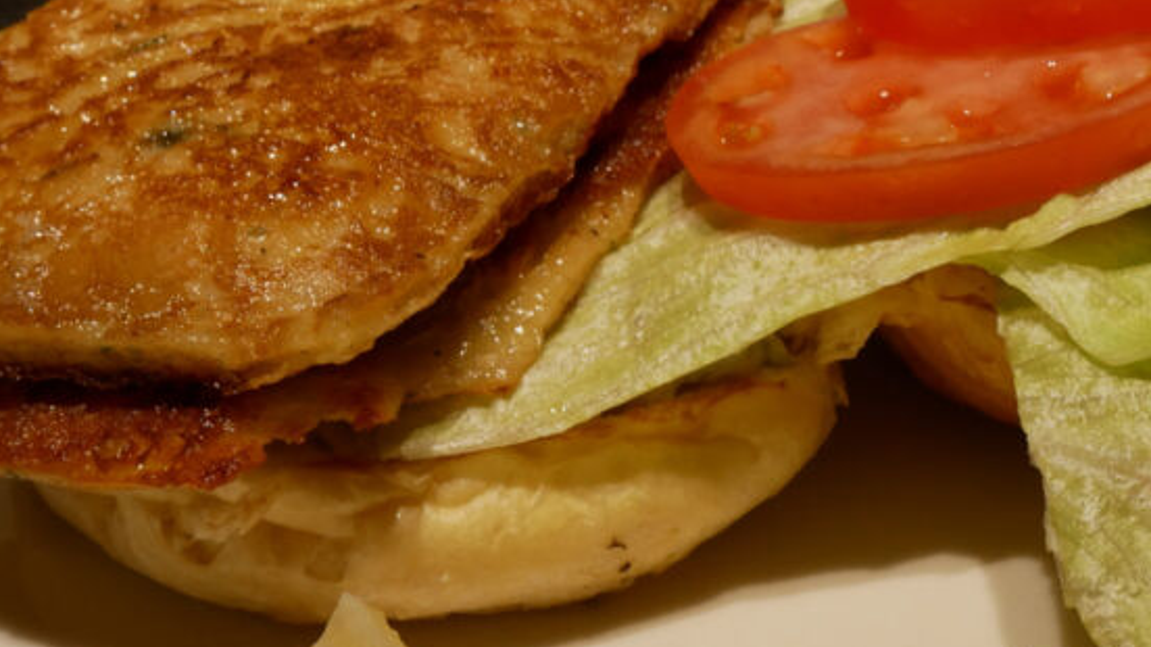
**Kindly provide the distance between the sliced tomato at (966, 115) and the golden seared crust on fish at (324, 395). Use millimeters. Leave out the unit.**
88

